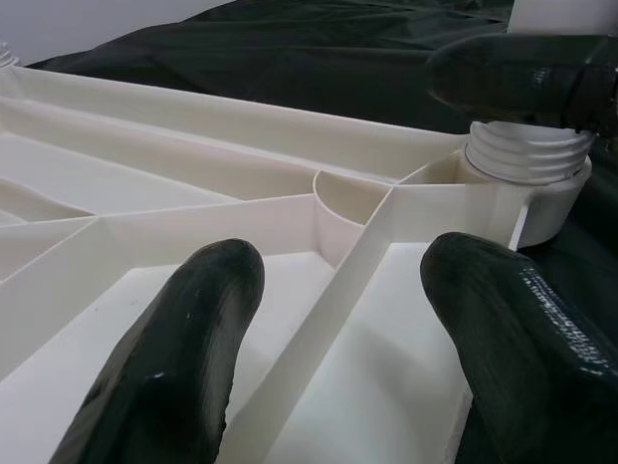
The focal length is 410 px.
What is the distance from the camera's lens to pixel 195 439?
6.0 cm

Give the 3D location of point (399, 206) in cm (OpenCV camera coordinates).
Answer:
(4.1, -1.1, 18.2)

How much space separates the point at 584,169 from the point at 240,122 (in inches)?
6.76

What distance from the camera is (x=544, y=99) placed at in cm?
13.0

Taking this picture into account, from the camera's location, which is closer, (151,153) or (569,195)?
(569,195)

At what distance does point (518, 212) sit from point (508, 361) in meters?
0.120

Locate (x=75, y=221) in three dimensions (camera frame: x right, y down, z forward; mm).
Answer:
(-103, -5, 176)

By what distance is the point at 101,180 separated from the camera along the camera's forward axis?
10.10 inches

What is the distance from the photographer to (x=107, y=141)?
271 mm

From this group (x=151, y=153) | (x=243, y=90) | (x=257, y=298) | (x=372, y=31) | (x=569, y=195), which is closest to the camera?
(x=257, y=298)

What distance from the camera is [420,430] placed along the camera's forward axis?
121mm

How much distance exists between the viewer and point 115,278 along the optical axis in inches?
7.28

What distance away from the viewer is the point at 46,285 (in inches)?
6.31

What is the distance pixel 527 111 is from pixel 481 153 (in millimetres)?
36

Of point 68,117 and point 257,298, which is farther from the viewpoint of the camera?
point 68,117

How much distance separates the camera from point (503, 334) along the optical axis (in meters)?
0.066

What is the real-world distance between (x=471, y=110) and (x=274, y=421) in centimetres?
12.8

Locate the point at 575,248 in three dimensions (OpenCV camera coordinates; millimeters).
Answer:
(131, 8, 196)

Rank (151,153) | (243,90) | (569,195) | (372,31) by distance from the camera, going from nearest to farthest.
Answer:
(569,195)
(151,153)
(243,90)
(372,31)

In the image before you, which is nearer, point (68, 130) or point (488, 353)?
point (488, 353)

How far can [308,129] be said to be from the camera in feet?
0.702

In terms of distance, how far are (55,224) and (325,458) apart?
0.495 ft

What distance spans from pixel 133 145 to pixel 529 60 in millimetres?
226
